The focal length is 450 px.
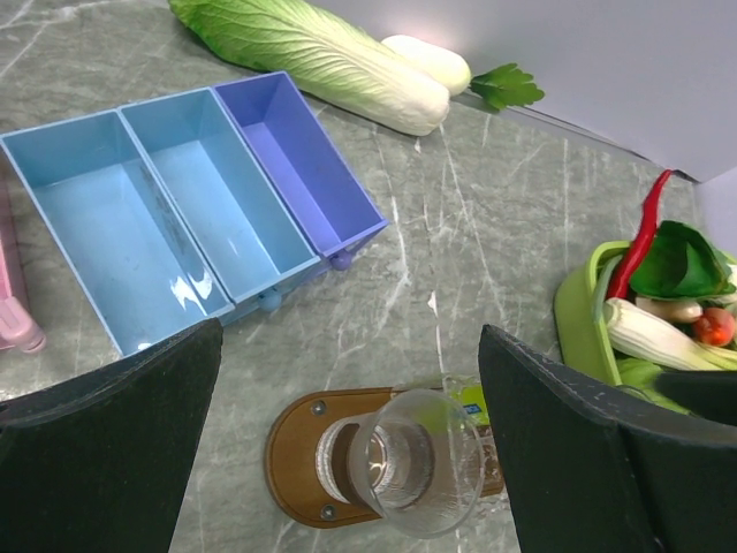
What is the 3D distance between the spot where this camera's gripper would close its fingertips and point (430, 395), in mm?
153

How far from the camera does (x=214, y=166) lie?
0.41m

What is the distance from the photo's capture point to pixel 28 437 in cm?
6.5

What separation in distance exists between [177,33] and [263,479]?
428 millimetres

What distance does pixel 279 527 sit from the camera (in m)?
0.34

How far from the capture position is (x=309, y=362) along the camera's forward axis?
1.298 ft

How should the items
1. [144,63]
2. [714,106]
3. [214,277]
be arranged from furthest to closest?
[714,106]
[144,63]
[214,277]

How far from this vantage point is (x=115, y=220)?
0.36 metres

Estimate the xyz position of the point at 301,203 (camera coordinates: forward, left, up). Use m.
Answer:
(0.440, 0.064, 0.074)

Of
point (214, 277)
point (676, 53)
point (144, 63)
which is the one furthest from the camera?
point (676, 53)

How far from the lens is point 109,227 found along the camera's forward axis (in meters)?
0.36

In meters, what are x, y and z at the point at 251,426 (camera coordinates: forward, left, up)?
(0.358, 0.092, -0.117)

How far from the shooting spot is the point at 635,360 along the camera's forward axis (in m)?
0.47

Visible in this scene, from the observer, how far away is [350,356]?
1.360ft

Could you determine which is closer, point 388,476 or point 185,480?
point 185,480

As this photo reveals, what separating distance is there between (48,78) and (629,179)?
781 mm

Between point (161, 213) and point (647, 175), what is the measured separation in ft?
2.52

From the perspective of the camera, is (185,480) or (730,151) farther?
(730,151)

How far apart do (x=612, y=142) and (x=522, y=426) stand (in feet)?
2.62

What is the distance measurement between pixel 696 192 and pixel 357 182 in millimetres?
761

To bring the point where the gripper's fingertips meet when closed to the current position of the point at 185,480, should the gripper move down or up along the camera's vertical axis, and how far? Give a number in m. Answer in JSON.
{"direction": "down", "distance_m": 0.038}

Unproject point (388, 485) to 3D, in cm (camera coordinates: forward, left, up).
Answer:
(31.1, -1.5, -14.3)

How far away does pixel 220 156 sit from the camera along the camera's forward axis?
39.2 cm

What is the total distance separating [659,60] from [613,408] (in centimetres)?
70.6

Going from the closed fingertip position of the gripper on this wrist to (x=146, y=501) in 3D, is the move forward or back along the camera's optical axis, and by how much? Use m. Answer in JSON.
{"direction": "back", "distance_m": 0.049}

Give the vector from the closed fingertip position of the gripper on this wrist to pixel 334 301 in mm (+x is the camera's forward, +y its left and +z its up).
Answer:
(276, 25, -3)

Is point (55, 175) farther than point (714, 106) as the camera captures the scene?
No
